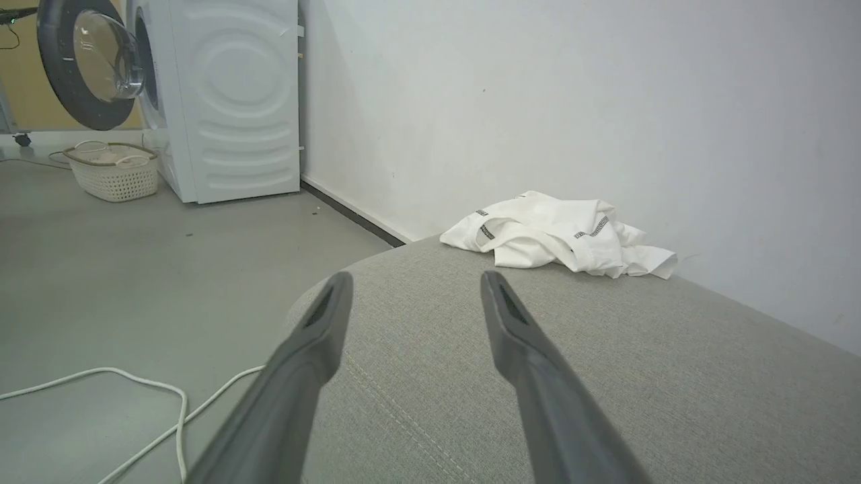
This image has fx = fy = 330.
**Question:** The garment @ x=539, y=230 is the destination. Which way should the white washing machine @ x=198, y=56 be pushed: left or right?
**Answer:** right

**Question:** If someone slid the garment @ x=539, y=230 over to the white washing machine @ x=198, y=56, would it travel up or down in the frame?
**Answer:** up

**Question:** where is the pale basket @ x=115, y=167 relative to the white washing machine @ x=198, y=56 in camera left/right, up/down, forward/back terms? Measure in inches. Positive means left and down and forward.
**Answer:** +16.5, +14.0, +4.8

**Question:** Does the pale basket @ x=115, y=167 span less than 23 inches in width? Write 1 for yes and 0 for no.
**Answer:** 1

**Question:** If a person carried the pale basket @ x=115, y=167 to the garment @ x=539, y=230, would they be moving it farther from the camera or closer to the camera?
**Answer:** closer

